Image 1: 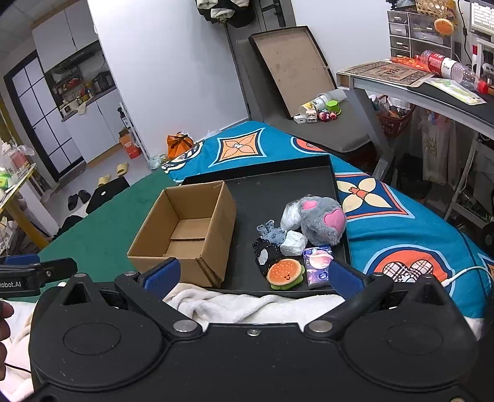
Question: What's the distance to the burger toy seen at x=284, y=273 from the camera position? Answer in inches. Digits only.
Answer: 13.9

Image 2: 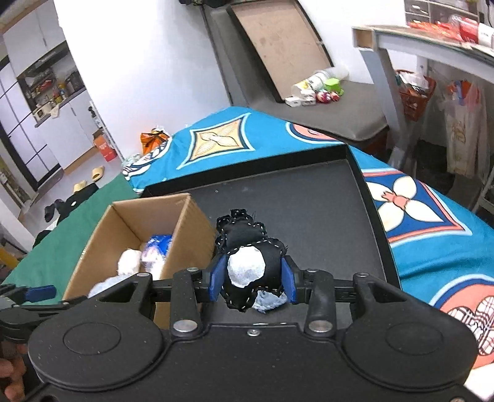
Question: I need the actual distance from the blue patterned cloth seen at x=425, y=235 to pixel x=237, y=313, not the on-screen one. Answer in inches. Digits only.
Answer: 10.5

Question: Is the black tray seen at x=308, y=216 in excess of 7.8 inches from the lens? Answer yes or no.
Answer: Yes

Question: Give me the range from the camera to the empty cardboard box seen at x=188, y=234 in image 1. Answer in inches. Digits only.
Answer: 19.4

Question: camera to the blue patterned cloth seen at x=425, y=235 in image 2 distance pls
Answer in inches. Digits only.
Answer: 9.7

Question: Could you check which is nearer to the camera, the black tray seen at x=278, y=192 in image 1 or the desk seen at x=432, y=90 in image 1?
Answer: desk

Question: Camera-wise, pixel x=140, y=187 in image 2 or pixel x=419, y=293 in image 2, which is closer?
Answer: pixel x=419, y=293 in image 2

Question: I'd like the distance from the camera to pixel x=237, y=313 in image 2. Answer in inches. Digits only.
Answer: 9.8

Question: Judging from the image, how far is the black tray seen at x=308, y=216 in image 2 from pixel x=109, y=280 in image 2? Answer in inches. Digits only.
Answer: 11.1

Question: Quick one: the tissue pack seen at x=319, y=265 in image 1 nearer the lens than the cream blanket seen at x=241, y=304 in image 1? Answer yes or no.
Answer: No

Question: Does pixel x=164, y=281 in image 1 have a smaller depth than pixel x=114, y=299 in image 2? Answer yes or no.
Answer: No

